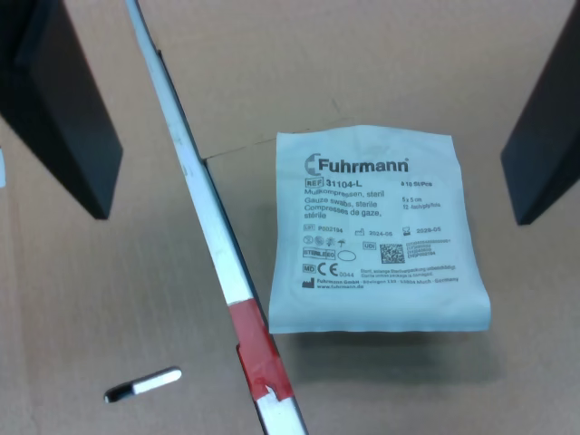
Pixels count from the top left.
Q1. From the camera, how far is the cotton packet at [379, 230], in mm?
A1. 204 mm.

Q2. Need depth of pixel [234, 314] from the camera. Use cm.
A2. Close to 22.1 cm.

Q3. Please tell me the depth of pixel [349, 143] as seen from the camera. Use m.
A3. It's 0.222 m away.

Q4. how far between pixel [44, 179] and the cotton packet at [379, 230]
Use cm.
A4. Close to 15.6 cm.

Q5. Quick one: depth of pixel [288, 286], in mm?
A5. It's roughly 193 mm from the lens.

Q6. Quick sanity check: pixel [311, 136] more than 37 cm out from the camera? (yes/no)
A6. no

